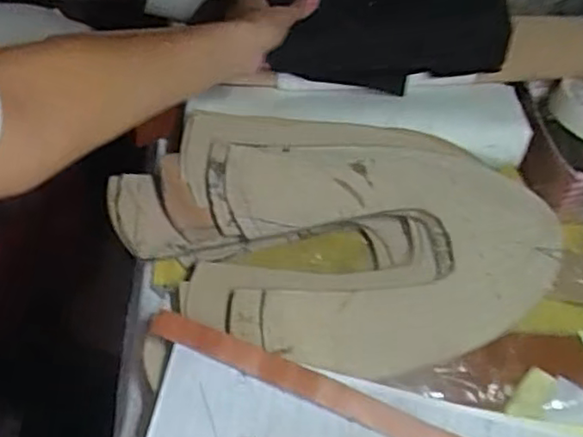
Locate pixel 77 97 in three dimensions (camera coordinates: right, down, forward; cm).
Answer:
(-11.8, -6.7, 35.1)

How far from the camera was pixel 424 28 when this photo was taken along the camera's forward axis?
62.3 cm

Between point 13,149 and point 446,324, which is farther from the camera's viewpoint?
point 446,324

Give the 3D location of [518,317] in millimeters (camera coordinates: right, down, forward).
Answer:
(185, 81, 536)

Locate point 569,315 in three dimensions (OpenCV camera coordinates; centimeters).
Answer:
(23.5, 8.2, 55.8)

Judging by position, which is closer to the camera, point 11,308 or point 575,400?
point 575,400

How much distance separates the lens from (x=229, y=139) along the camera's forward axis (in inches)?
21.77

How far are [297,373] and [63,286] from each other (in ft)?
2.62

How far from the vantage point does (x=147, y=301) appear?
489 mm

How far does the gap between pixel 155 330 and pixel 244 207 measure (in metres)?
0.14

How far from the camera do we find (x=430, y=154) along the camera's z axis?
0.60 meters

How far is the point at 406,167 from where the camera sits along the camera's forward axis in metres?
0.58

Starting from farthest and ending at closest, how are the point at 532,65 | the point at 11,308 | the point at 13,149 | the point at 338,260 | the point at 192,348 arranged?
the point at 11,308
the point at 532,65
the point at 338,260
the point at 192,348
the point at 13,149

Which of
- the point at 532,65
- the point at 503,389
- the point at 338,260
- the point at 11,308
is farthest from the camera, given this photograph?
the point at 11,308

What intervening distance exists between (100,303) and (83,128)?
0.85 m

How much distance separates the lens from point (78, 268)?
3.679ft

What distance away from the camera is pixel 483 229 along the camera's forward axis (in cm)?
56.7

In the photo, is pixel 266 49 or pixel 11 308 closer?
pixel 266 49

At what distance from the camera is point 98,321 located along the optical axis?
116.6 centimetres

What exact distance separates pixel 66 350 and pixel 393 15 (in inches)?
33.93

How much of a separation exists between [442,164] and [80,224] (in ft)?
2.28

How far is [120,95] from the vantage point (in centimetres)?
37.3
